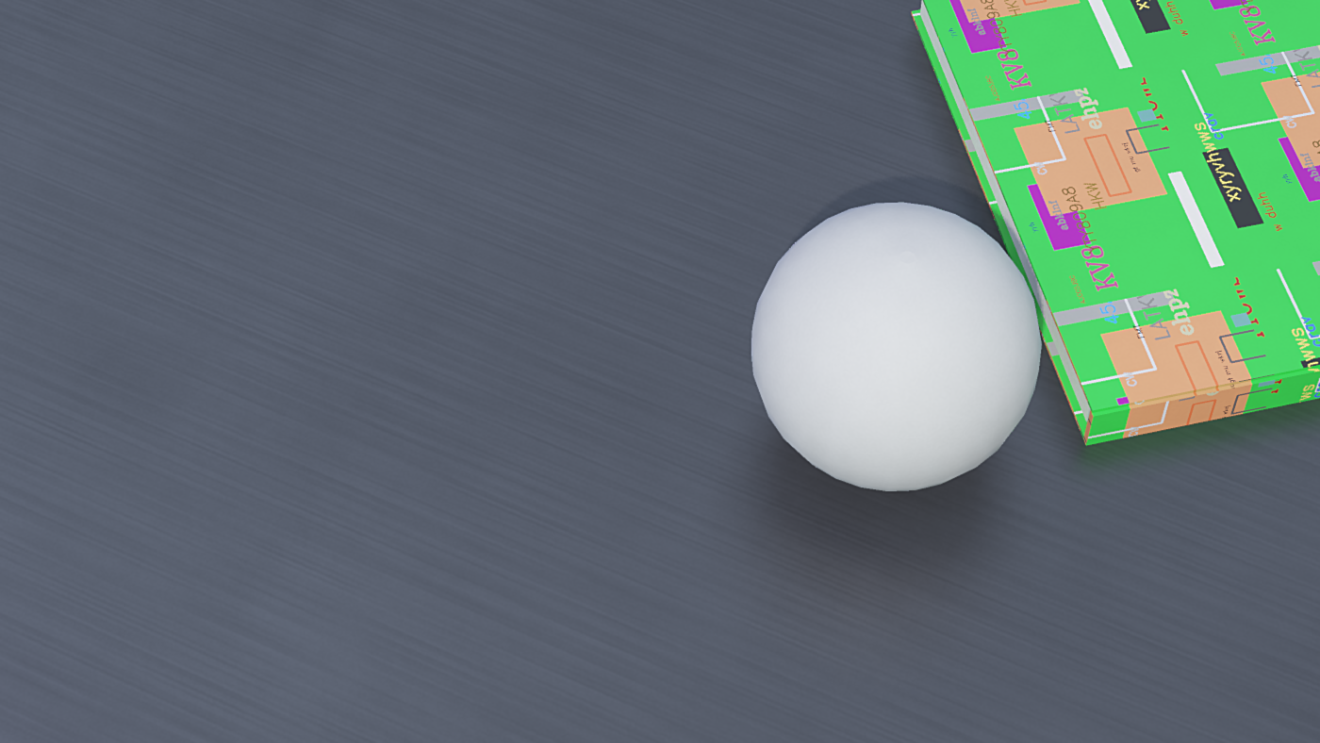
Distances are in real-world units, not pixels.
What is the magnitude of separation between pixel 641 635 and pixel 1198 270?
168mm

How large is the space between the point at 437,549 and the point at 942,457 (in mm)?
120

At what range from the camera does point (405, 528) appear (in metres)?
0.631

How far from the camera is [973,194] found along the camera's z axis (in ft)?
2.268

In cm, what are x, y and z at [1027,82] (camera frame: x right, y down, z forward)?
(9.5, -7.5, 69.6)

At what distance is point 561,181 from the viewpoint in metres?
0.693

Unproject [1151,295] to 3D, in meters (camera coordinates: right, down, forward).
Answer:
(0.120, -0.019, 0.656)

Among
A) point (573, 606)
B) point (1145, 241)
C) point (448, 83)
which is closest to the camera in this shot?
point (573, 606)

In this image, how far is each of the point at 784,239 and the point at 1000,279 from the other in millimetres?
93

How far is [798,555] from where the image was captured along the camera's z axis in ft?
2.059

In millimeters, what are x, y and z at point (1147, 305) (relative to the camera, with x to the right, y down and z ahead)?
(119, -16, 654)

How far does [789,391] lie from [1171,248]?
0.121 metres

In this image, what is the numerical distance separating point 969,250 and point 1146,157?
3.98 inches

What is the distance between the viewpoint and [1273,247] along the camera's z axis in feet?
2.182

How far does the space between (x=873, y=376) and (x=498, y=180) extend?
14.5cm

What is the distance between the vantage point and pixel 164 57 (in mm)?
716

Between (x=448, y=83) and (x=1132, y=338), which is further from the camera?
(x=448, y=83)

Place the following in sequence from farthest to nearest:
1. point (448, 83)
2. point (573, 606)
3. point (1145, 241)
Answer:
point (448, 83) > point (1145, 241) > point (573, 606)

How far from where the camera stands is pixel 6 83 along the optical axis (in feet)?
2.332

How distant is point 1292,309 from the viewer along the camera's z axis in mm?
654

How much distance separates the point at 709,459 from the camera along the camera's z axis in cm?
64.3

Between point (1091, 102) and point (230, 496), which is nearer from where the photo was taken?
point (230, 496)
